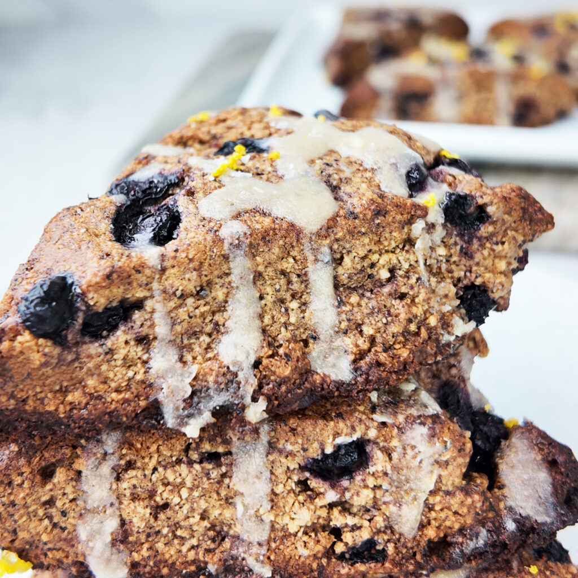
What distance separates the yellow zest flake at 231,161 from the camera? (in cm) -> 19.2 cm
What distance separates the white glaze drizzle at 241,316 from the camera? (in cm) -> 18.0 cm
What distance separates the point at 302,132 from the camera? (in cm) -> 19.9 cm
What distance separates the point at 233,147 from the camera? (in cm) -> 19.8 cm
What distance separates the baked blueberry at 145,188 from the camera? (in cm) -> 19.2 cm
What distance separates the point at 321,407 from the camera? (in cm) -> 18.9 cm
